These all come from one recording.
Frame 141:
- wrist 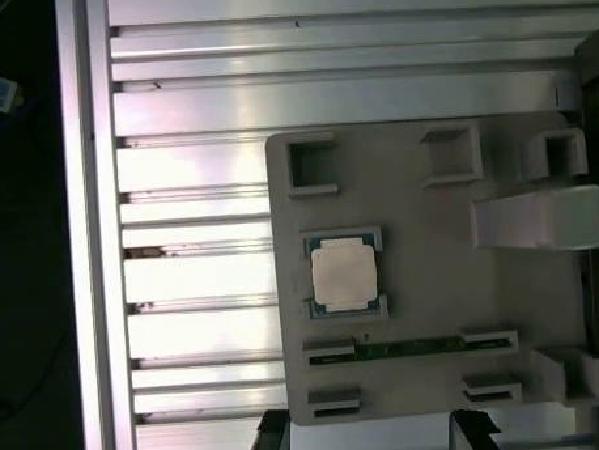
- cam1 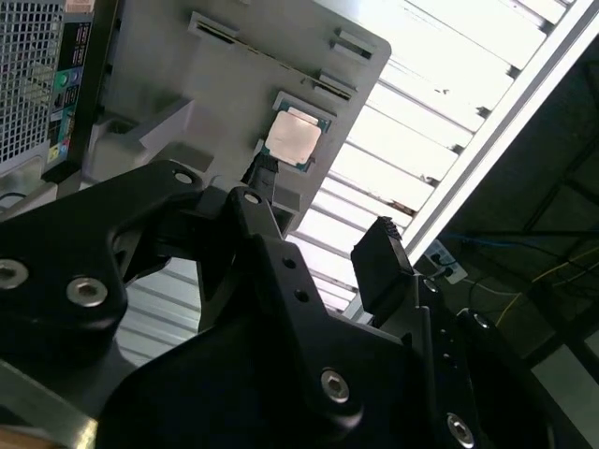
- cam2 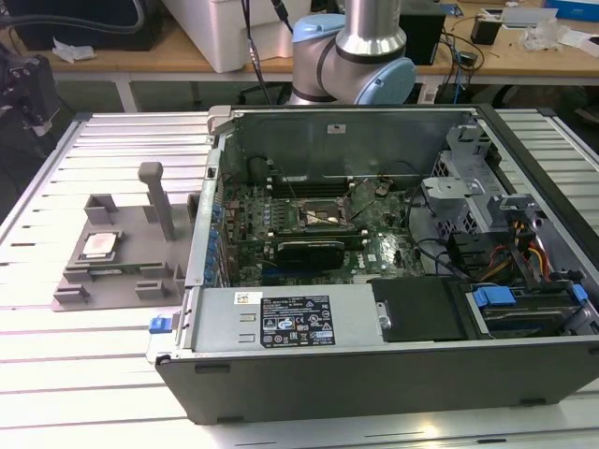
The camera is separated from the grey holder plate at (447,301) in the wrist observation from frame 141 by 361 millimeters.
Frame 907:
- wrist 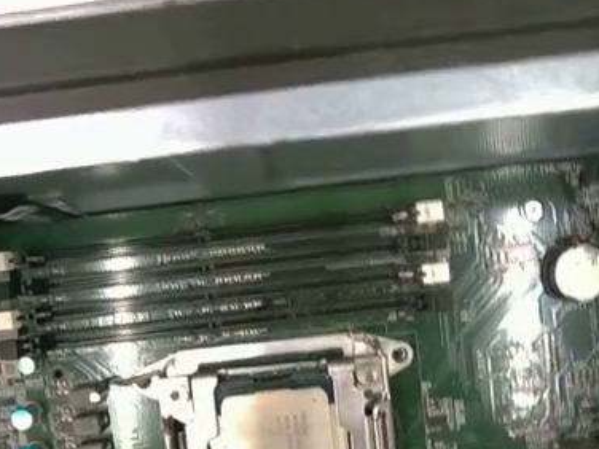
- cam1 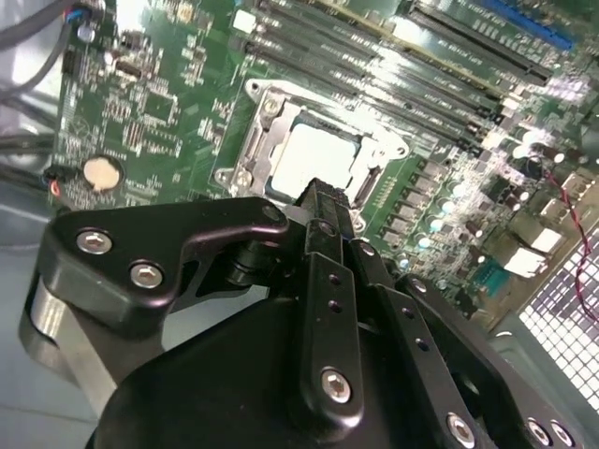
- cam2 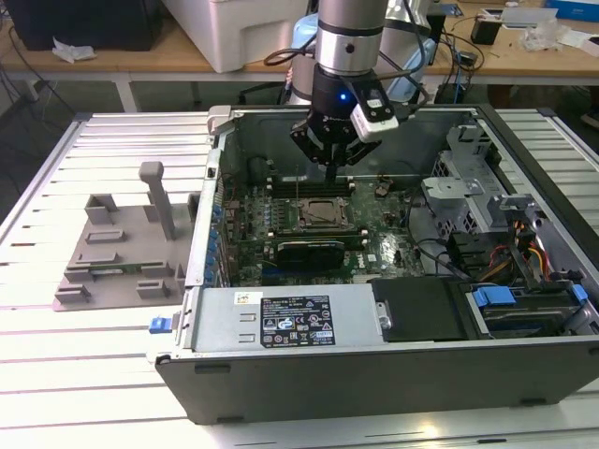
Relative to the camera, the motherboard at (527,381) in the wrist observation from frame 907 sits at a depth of 232 millimeters.
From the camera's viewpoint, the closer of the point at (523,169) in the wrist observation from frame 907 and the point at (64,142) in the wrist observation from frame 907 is the point at (64,142) in the wrist observation from frame 907.
